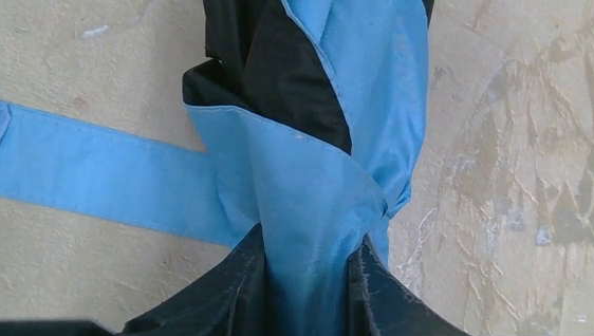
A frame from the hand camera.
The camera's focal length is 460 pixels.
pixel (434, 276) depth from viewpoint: 18 cm.
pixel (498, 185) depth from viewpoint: 19 cm.
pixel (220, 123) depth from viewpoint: 12 cm.
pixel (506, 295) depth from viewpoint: 19 cm.
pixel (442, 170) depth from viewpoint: 19 cm.
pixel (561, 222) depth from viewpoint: 20 cm.
